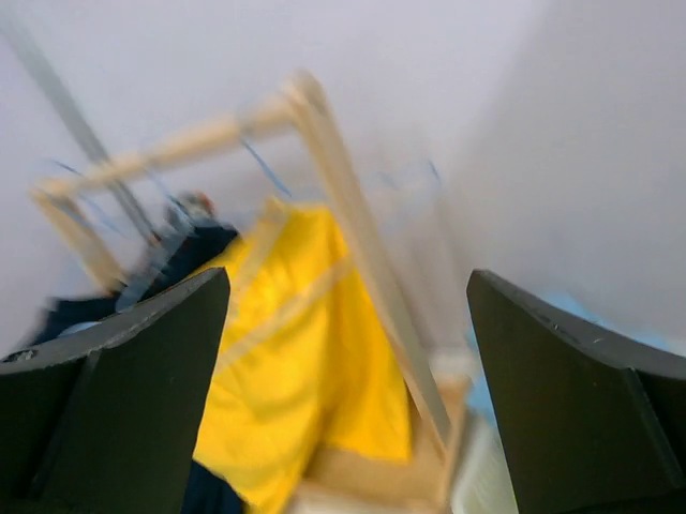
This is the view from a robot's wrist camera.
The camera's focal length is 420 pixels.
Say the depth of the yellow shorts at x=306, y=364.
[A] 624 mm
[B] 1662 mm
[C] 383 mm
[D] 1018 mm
A
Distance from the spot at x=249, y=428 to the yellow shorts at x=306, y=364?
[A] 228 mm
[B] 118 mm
B
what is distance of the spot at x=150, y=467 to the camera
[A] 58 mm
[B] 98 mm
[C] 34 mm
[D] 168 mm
B
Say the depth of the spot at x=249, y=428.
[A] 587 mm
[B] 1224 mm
A
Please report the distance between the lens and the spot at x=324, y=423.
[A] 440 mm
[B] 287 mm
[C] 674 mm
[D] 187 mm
C
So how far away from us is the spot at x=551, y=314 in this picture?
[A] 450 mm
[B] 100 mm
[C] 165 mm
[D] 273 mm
B
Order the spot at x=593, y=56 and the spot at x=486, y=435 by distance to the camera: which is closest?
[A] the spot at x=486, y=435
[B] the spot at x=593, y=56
B
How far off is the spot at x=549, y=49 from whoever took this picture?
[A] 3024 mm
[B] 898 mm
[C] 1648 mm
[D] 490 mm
D
